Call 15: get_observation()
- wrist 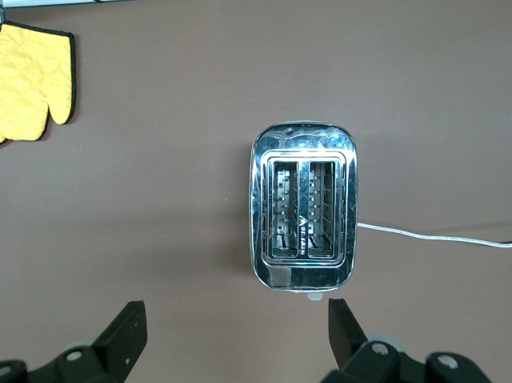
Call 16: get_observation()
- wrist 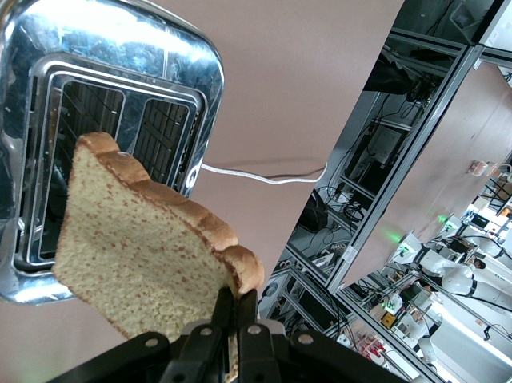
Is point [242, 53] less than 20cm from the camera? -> no
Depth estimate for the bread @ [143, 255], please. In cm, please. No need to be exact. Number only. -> 17
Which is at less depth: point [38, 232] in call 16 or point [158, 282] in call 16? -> point [158, 282] in call 16
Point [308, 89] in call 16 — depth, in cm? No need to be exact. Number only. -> 59
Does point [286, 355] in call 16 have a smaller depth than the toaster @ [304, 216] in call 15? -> yes
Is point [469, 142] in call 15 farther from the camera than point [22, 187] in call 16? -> yes
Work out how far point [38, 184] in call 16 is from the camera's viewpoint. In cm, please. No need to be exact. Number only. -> 20
